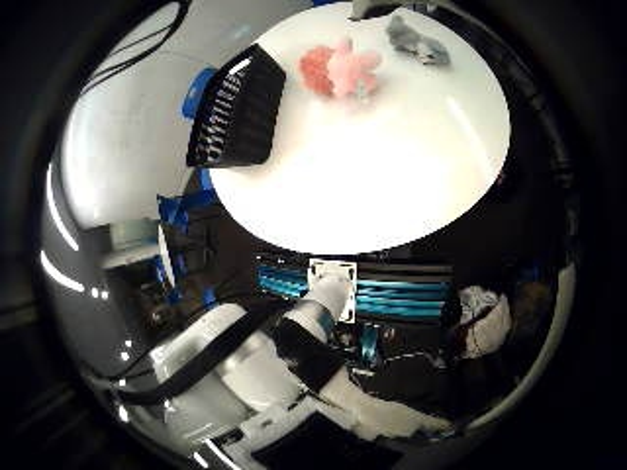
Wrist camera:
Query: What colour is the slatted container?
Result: The slatted container is black.
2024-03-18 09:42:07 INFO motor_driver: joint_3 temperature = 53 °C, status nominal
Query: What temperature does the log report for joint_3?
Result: The log reports a temperature of 53 °C for joint_3.
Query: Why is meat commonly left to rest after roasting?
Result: Resting allows the meat to retain more of its juices when it is carved.
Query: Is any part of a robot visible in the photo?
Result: Yes, it is.
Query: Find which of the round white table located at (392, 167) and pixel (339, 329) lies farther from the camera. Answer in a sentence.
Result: It's pixel (339, 329).
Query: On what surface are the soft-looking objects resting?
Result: A round white tabletop.
